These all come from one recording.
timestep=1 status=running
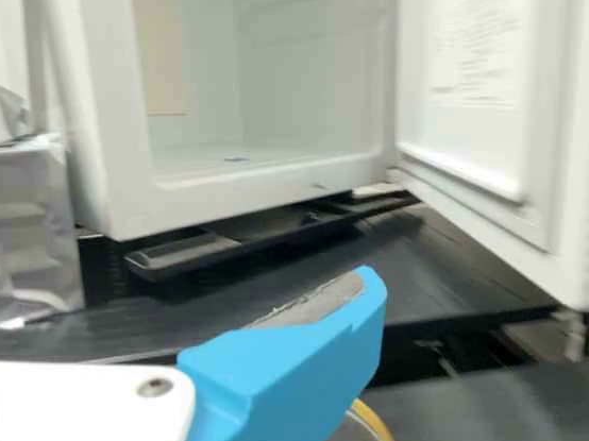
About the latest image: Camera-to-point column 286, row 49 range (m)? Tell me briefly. About 0.597 m.
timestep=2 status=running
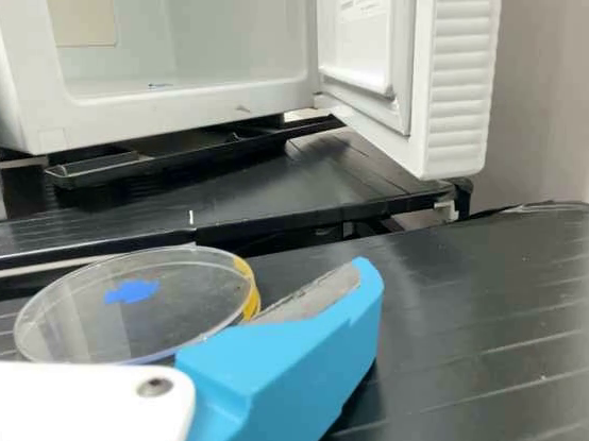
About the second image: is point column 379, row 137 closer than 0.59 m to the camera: Yes
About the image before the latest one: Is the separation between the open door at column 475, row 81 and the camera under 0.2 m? No
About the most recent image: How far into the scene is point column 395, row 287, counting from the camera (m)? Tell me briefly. About 0.201 m from the camera.
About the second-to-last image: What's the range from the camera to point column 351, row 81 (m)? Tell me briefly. Looks like 0.523 m.
